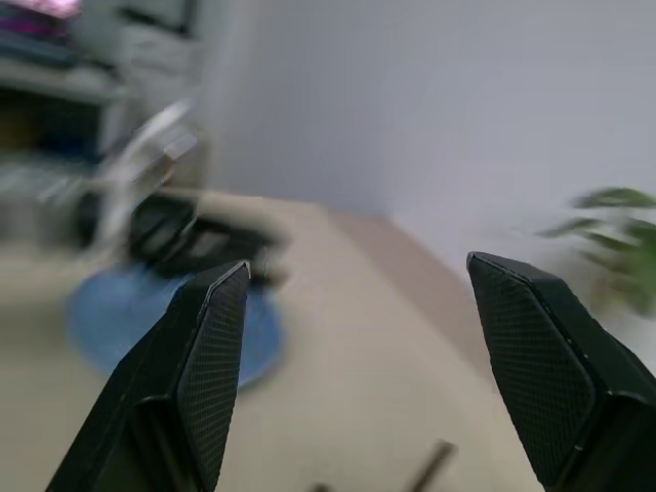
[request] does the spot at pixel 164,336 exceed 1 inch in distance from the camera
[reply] yep
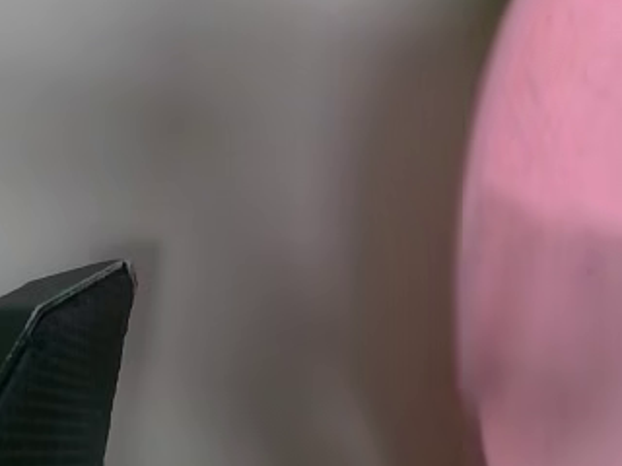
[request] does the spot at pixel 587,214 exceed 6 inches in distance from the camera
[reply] nope
